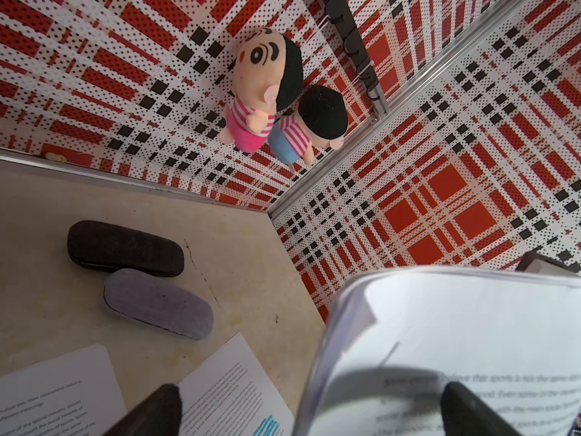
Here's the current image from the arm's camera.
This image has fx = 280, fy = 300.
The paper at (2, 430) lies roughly 325 millimetres from the fingertips.
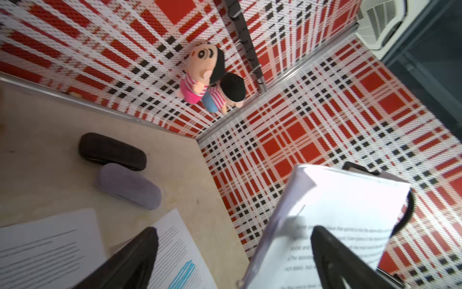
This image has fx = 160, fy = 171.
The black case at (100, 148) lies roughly 407 millimetres from the fingertips.
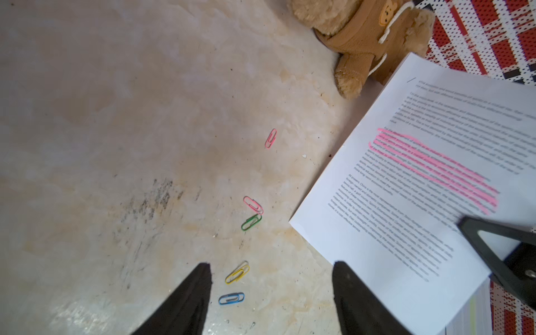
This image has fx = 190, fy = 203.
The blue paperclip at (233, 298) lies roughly 142 millimetres from the fingertips.
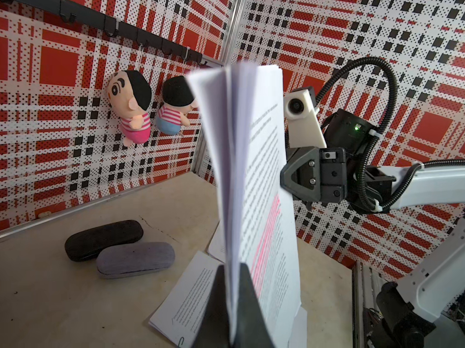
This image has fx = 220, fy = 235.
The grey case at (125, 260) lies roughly 449 millimetres from the fingertips.
